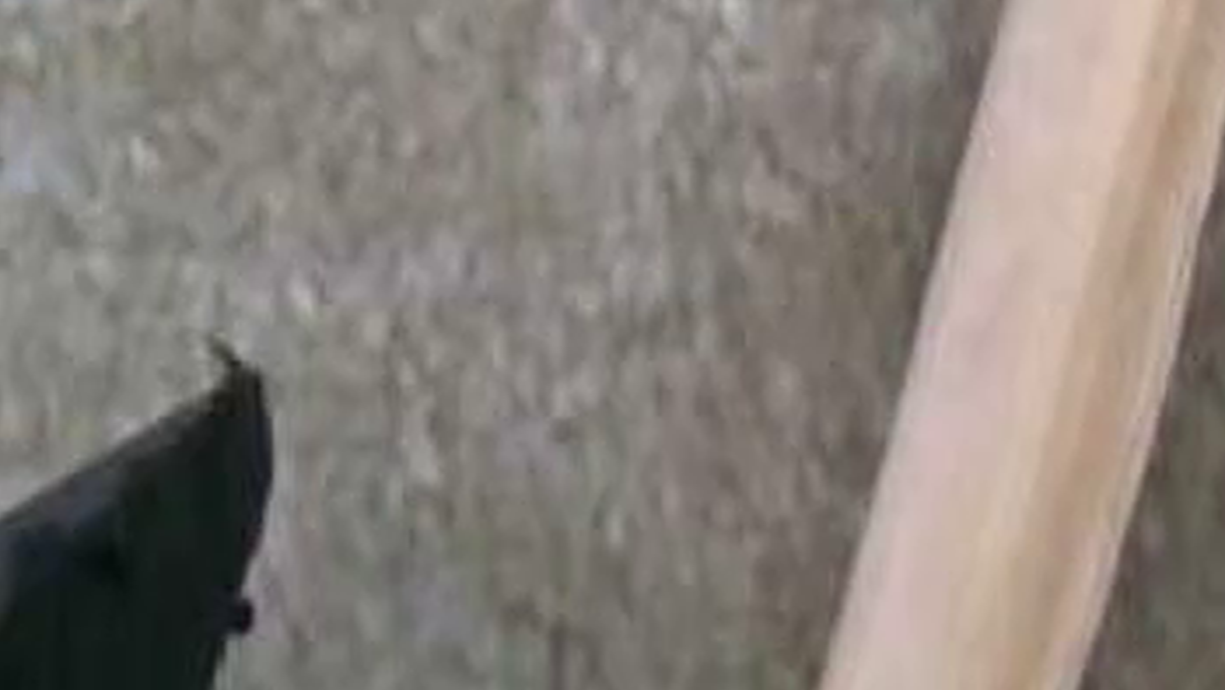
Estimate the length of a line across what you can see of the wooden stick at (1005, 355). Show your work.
Actual span ≈ 1.7 cm
Edge pixels: (921, 332), (1161, 398)
Apparent span = √((1161 - 921)² + (398 - 332)²) = 249 px
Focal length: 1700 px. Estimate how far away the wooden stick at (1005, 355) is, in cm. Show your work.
Distance = focal length · actual span / apparent span = 1700 · 1.7 / 249 = 11.6 cm
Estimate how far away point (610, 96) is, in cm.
13.2
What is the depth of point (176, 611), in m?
0.107
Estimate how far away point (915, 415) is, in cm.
11.2
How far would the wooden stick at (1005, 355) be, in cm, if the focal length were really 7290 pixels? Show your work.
Distance = focal length · actual span / apparent span = 7290 · 1.7 / 249 = 49.8 cm
